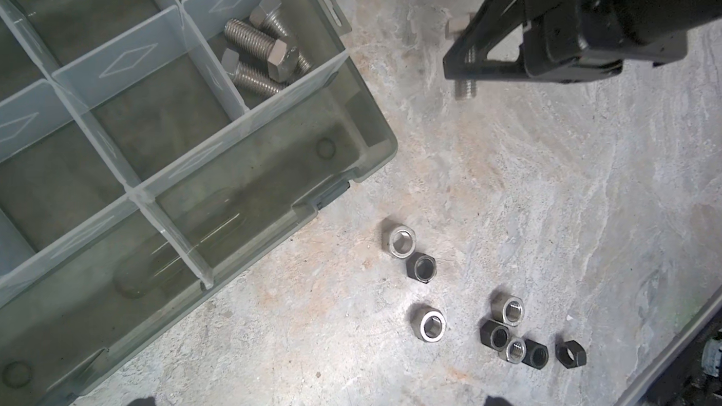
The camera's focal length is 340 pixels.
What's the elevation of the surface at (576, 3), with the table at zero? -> approximately 13.9 centimeters
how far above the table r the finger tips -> approximately 16.2 centimeters
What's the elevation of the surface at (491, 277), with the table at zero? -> approximately 0.0 centimeters
